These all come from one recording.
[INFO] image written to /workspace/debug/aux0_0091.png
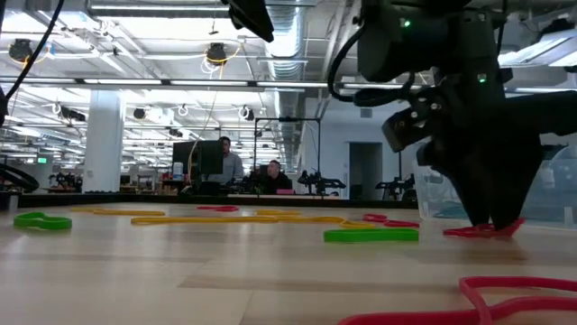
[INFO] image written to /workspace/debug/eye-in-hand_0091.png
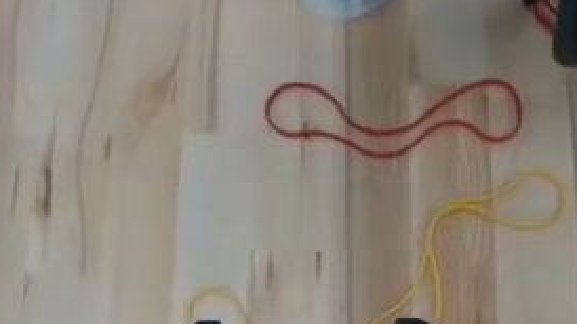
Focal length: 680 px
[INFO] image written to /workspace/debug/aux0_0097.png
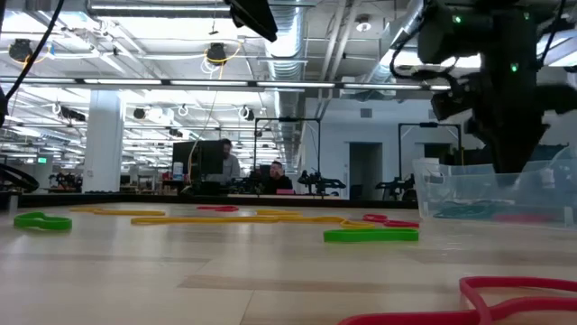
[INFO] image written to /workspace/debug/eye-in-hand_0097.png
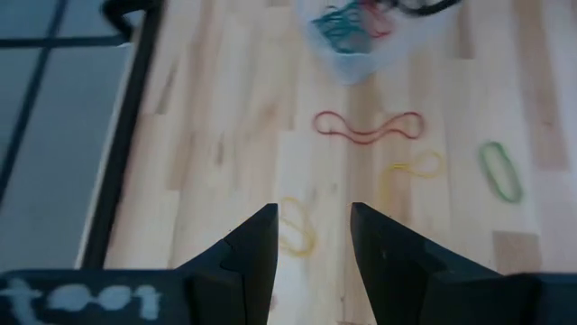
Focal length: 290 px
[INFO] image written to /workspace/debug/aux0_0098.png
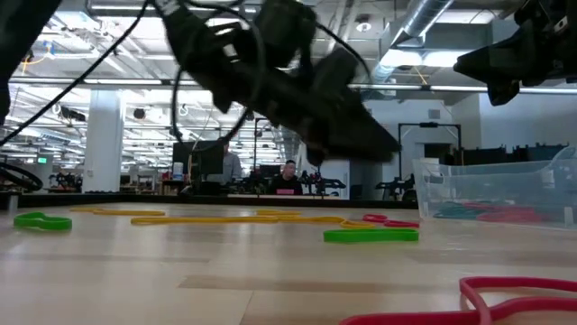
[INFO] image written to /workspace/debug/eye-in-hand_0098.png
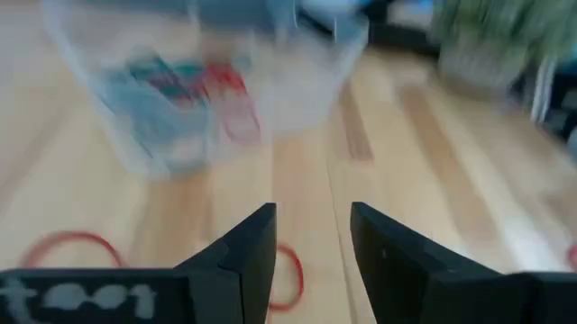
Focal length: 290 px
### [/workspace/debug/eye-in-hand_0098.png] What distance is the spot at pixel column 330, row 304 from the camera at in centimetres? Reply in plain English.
Roughly 16 centimetres.

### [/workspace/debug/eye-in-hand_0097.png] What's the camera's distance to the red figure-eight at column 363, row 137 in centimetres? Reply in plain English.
Roughly 39 centimetres from the viewpoint.

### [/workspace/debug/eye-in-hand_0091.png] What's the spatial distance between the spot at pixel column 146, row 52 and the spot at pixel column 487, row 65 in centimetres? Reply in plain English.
About 20 centimetres apart.

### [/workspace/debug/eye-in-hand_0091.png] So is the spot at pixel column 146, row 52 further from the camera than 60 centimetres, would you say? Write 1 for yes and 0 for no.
0

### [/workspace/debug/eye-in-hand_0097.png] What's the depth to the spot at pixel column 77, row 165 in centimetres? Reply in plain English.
Roughly 145 centimetres from the viewpoint.

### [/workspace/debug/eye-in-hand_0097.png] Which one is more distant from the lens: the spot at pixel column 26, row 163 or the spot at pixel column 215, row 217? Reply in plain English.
The more distant is the spot at pixel column 26, row 163.

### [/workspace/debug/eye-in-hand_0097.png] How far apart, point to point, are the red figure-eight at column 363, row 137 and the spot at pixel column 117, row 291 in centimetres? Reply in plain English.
Approximately 37 centimetres.

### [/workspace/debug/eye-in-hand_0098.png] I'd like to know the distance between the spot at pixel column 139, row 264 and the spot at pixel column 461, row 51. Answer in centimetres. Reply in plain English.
37 centimetres

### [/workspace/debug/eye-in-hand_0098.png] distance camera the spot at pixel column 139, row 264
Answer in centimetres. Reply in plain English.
16 centimetres from the camera.

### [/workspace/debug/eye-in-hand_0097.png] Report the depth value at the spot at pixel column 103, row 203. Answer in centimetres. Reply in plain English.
I'd say 41 centimetres.

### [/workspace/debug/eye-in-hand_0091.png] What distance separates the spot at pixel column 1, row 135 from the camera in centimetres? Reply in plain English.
About 41 centimetres from the camera.

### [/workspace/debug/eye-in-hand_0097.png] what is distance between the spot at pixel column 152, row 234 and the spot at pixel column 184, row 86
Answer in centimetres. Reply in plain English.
roughly 23 centimetres

